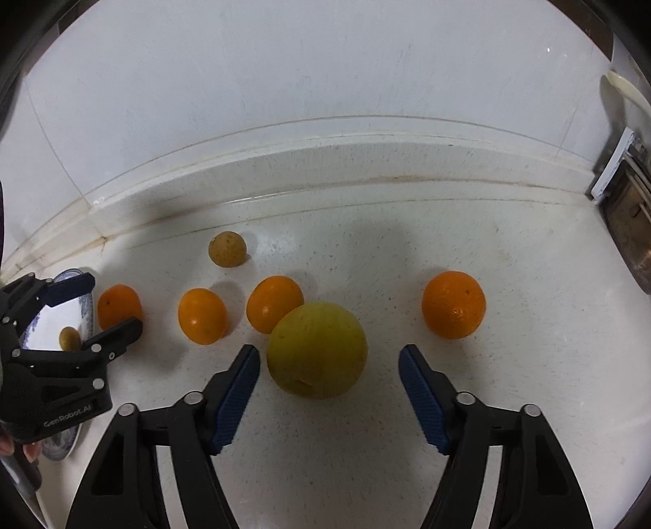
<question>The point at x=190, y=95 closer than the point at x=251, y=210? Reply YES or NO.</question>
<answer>YES</answer>
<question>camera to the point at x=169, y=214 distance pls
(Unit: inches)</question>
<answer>8.1 inches or so.</answer>
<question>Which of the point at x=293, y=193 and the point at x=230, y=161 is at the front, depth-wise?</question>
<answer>It looks like the point at x=230, y=161 is nearer.</answer>
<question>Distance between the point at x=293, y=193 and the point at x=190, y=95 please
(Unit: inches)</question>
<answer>That's roughly 5.0 inches.</answer>
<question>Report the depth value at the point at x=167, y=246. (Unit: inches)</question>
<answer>Looks like 7.5 inches.</answer>
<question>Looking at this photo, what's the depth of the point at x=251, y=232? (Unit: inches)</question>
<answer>I'd estimate 7.5 inches.</answer>
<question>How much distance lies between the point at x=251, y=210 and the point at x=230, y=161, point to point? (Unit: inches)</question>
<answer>They're about 1.9 inches apart.</answer>
